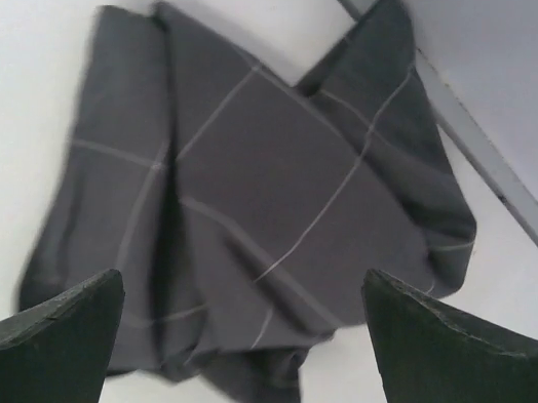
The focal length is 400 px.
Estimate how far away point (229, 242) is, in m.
0.227
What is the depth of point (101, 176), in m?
0.230
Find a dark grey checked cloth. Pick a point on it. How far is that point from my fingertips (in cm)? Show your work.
Where the fingertips would meet: pixel (241, 276), depth ≈ 14.9 cm
Dark grey checked cloth: pixel (241, 195), depth ≈ 23.3 cm
Forward = object depth - fingertip depth = 23.3 - 14.9 = 8.4 cm
Right of the fingertips ≈ -0.1 cm
Down from the fingertips ≈ -3.7 cm
Straight-line distance = √(forward² + right² + down²) = √(8.4² + (-0.1)² + (-3.7)²) = 9.2 cm
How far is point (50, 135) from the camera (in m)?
0.249
